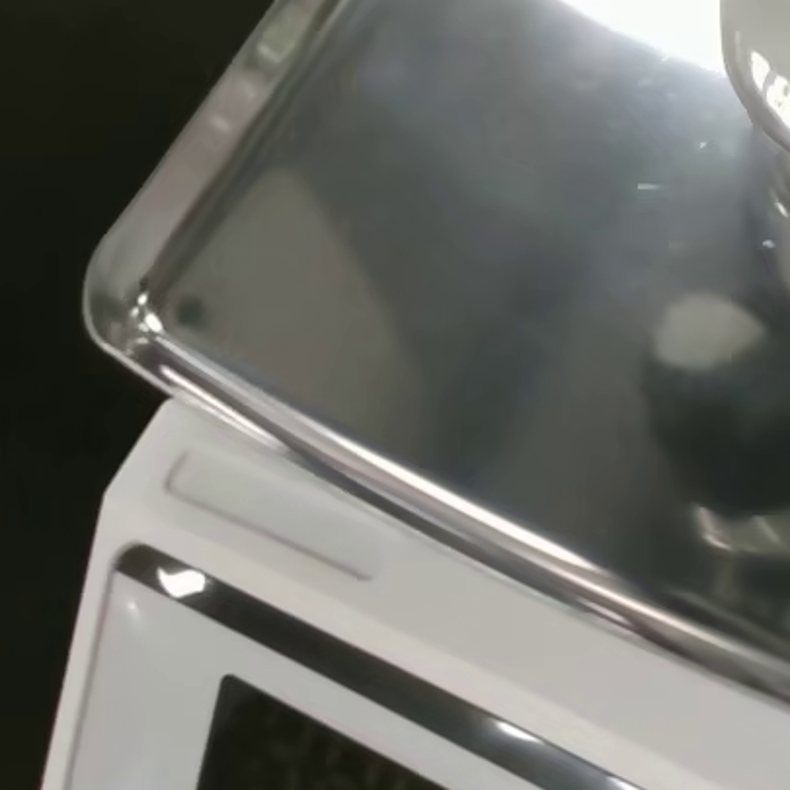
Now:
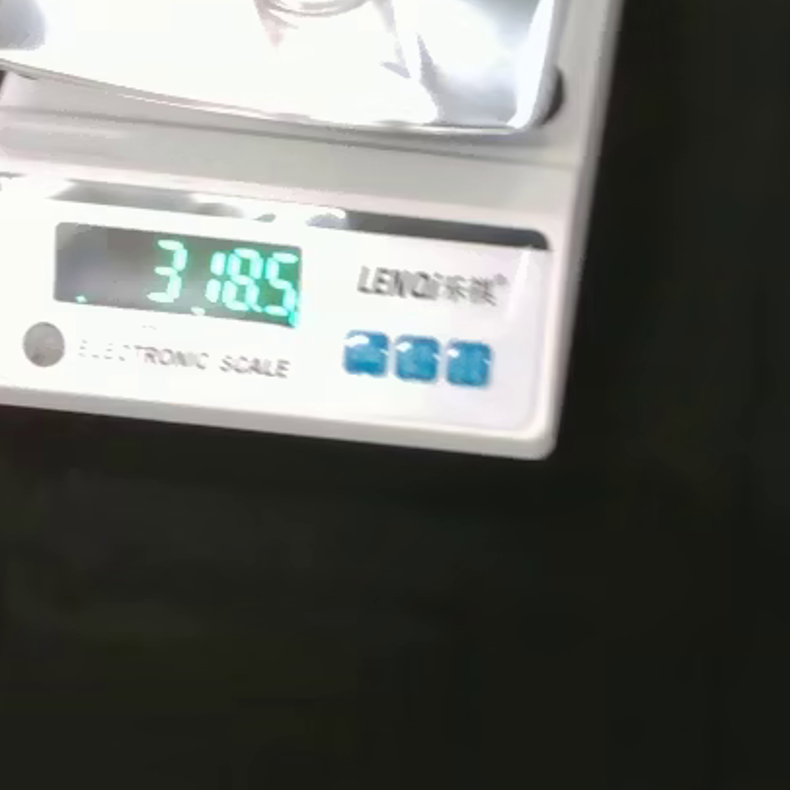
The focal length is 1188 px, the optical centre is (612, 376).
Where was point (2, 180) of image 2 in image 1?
[161, 572]
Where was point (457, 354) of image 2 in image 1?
out of view
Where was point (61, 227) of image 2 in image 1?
[228, 685]
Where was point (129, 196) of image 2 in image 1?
[363, 670]
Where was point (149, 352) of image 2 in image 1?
out of view
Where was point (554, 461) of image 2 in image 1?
out of view
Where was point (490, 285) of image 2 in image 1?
out of view
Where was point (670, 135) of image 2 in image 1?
out of view
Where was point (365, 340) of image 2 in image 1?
out of view
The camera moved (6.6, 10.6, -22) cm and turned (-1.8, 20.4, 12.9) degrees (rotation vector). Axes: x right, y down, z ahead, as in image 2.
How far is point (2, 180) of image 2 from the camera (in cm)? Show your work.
Match in image 1: (161, 572)
Lens distortion: too large to triangulate
Depth by eye ≈ 37.0 cm
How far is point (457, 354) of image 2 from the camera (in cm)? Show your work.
Match in image 1: out of view, so can't triangulate
Depth by eye ≈ 36.9 cm
